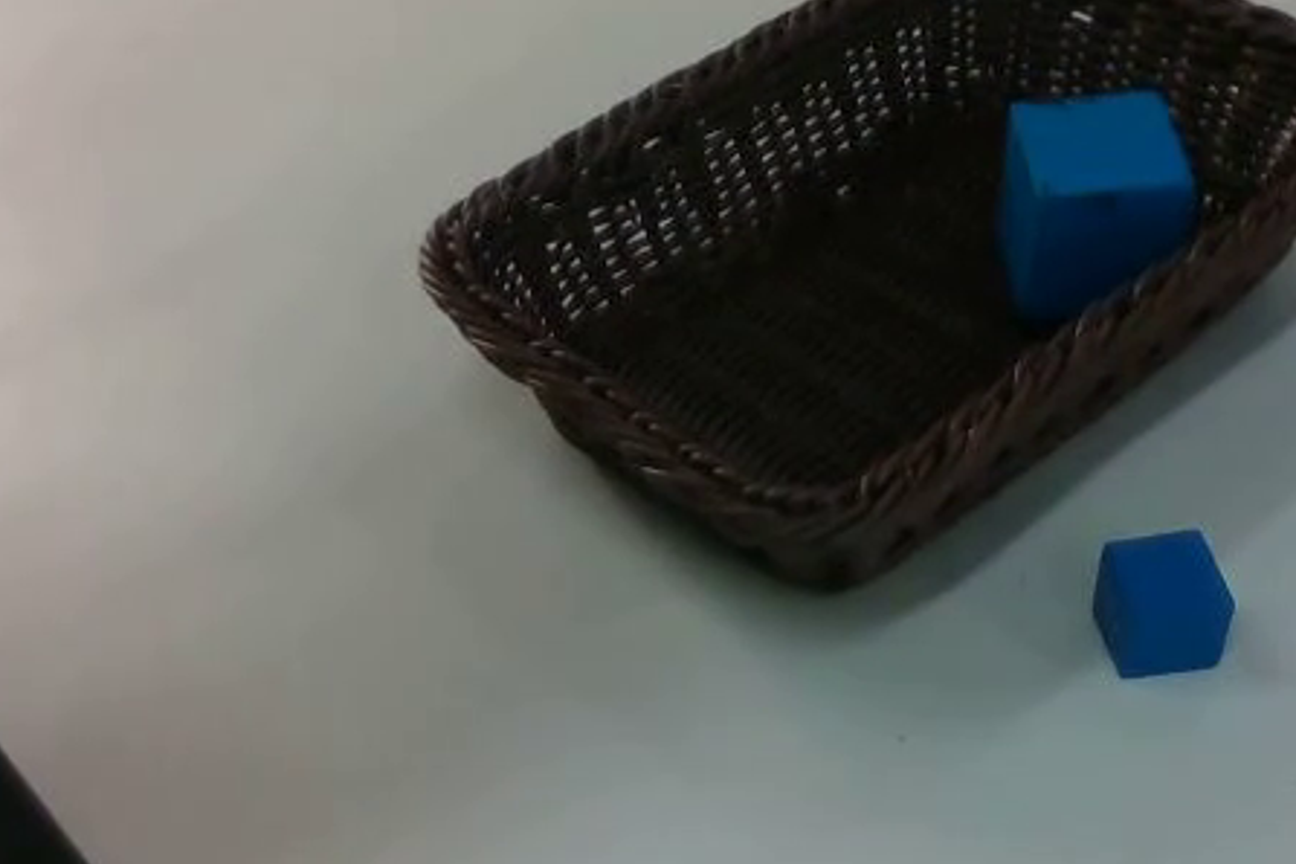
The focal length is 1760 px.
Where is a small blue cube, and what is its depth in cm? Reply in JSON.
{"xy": [1161, 598], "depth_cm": 48.2}
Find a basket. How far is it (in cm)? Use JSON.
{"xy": [740, 282], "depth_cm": 60.6}
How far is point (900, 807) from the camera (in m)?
0.476
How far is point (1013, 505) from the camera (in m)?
0.548
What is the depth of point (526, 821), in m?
0.480
